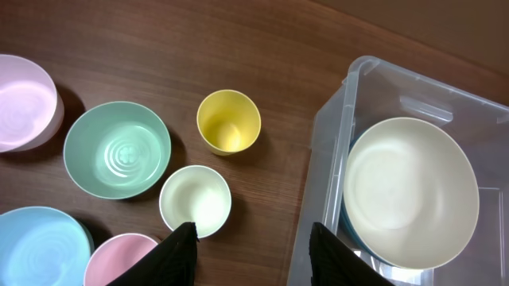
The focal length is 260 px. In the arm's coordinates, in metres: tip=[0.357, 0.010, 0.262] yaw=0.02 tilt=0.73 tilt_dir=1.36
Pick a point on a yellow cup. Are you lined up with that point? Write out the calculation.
Yellow cup: pixel (228, 119)
Spot straight below the gripper: (215, 217)
Offset right in the picture ≈ 0.015 m
Offset up in the picture ≈ 0.138 m
Picture right, in the arm's axes = (cos(yaw), sin(yaw)) = (cos(0.02), sin(0.02)) = (1.000, 0.020)
Picture up, in the arm's axes = (-sin(yaw), cos(yaw)) = (-0.020, 1.000)
Move = offset right · picture right + offset up · picture up = 0.015 · (1.000, 0.020) + 0.138 · (-0.020, 1.000) = (0.012, 0.138) m
New position = tip + move = (0.357, 0.010) + (0.012, 0.138) = (0.369, 0.148) m
Length of the move = √(0.012² + 0.138²) = 0.139 m
Lined up (within 0.02 m)? 0.139 ≥ 0.02, so no
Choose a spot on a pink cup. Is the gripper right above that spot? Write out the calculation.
Pink cup: pixel (30, 100)
Spot straight below the gripper: (215, 217)
Offset right in the picture ≈ -0.251 m
Offset up in the picture ≈ 0.148 m
Picture right, in the arm's axes = (cos(yaw), sin(yaw)) = (cos(0.02), sin(0.02)) = (1.000, 0.020)
Picture up, in the arm's axes = (-sin(yaw), cos(yaw)) = (-0.020, 1.000)
Move = offset right · picture right + offset up · picture up = -0.251 · (1.000, 0.020) + 0.148 · (-0.020, 1.000) = (-0.254, 0.143) m
New position = tip + move = (0.357, 0.010) + (-0.254, 0.143) = (0.103, 0.153) m
Length of the move = √((-0.254)² + 0.143²) = 0.291 m
Lined up (within 0.02 m)? 0.291 ≥ 0.02, so no
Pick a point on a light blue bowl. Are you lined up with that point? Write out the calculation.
Light blue bowl: pixel (46, 247)
Spot straight below the gripper: (215, 217)
Offset right in the picture ≈ -0.199 m
Offset up in the picture ≈ -0.038 m
Picture right, in the arm's axes = (cos(yaw), sin(yaw)) = (cos(0.02), sin(0.02)) = (1.000, 0.020)
Picture up, in the arm's axes = (-sin(yaw), cos(yaw)) = (-0.020, 1.000)
Move = offset right · picture right + offset up · picture up = -0.199 · (1.000, 0.020) + (-0.038) · (-0.020, 1.000) = (-0.198, -0.042) m
New position = tip + move = (0.357, 0.010) + (-0.198, -0.042) = (0.159, -0.032) m
Length of the move = √((-0.198)² + (-0.042)²) = 0.202 m
Lined up (within 0.02 m)? 0.202 ≥ 0.02, so no
